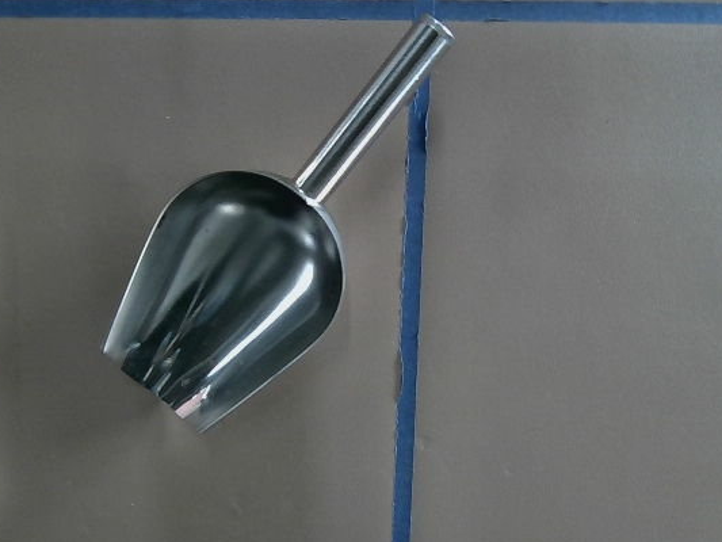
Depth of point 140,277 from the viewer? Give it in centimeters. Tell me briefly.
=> Around 31.4 centimetres.
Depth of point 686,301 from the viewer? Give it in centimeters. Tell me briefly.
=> Around 33.0 centimetres.
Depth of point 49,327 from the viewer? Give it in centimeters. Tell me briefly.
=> Around 34.8 centimetres.
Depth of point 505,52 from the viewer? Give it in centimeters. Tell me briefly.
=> Around 32.0 centimetres.
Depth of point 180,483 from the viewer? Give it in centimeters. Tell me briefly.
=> Around 35.5 centimetres.
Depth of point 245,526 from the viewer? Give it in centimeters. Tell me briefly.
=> Around 35.6 centimetres.
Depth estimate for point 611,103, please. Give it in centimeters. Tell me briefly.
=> Approximately 32.1 centimetres.
